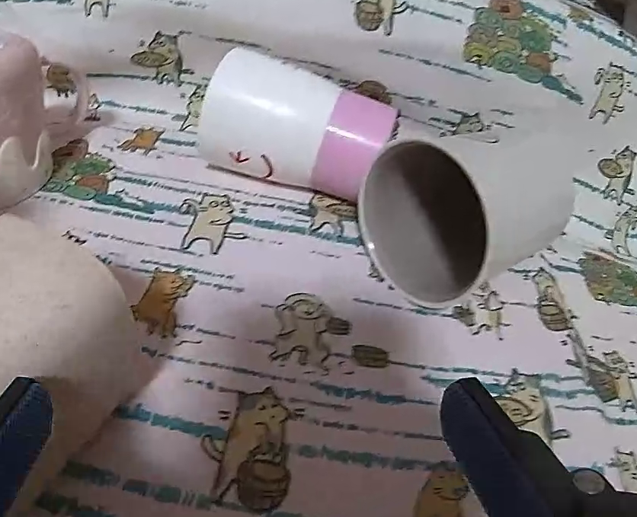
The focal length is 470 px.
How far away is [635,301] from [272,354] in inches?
10.44

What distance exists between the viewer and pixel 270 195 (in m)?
0.290

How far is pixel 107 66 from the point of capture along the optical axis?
0.307 meters

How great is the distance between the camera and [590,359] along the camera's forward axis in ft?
0.755

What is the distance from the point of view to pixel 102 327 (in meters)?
0.130

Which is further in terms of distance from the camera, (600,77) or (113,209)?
(600,77)

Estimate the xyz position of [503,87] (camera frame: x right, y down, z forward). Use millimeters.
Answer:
(141, -124, 313)

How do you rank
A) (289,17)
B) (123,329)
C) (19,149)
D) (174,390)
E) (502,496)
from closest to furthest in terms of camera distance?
(502,496), (123,329), (174,390), (19,149), (289,17)

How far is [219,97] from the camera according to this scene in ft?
0.820

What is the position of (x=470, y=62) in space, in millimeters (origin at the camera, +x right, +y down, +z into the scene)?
(112, -137, 300)

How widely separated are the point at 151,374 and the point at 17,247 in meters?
0.079

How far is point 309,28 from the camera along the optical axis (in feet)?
0.945

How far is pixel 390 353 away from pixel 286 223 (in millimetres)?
102

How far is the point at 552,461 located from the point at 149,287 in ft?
0.620

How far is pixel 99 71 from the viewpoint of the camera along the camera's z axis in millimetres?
309

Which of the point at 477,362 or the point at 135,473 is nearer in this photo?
the point at 135,473

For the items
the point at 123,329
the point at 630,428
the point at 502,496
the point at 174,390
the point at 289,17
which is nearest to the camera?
the point at 502,496

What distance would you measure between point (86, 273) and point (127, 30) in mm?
240

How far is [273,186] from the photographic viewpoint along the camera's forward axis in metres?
0.296

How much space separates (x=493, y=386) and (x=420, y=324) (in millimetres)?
48

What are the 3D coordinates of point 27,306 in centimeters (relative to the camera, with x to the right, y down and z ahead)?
(-8.1, 1.4, 11.2)

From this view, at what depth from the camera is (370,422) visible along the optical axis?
0.181 metres
